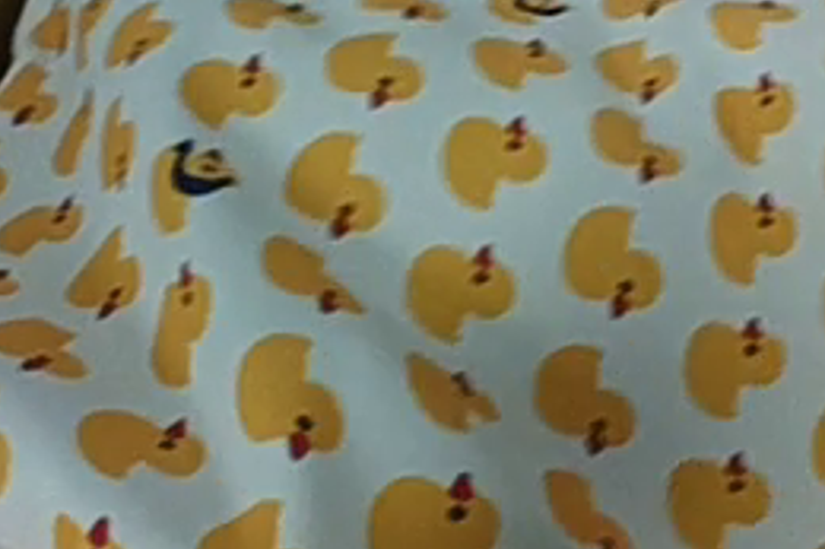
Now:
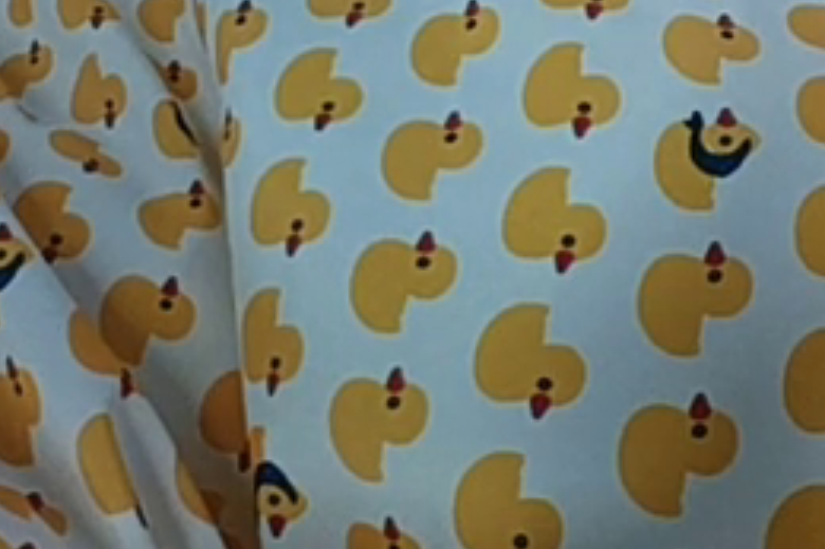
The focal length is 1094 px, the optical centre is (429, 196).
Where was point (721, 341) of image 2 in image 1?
out of view
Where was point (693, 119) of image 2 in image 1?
out of view
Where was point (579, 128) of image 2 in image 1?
out of view
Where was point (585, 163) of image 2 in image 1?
out of view
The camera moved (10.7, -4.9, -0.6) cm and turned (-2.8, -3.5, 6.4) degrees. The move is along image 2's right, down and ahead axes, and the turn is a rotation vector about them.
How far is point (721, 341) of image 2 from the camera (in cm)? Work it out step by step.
Same point in image 1: out of view, so can't triangulate
Depth ≈ 14.8 cm
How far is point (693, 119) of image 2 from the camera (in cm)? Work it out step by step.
Same point in image 1: out of view, so can't triangulate
Depth ≈ 16.3 cm
